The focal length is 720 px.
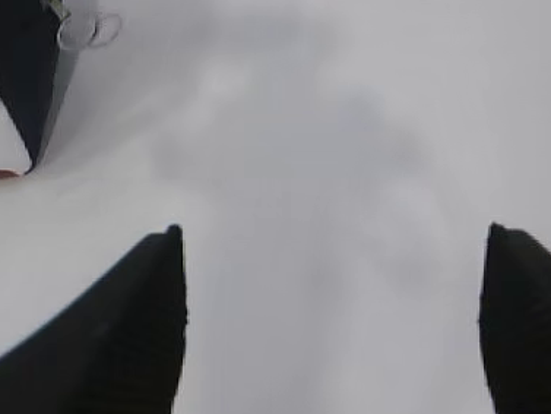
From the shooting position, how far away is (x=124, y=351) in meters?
0.094

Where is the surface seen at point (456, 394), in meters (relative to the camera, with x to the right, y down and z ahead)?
(0.109, 0.112, 0.439)

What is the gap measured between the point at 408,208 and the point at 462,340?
94 mm

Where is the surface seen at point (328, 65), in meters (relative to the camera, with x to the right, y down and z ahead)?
(0.040, -0.109, 0.545)

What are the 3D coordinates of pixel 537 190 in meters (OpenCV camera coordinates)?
(0.189, -0.011, 0.506)

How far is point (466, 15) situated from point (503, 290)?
515 millimetres

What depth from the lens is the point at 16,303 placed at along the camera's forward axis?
449 millimetres

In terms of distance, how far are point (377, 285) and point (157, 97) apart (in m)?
0.206

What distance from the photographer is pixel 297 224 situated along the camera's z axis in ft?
1.582

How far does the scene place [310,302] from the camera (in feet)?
1.505

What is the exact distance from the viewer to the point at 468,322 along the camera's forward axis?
0.459 metres

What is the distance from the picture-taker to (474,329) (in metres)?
0.457

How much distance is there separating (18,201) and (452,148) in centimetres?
29.8

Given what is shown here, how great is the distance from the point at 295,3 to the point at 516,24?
0.187m

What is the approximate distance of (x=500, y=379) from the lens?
0.113 metres

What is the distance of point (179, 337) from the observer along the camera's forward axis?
0.119 meters

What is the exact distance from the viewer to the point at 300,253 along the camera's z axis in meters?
0.473

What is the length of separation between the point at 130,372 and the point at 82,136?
0.427 metres
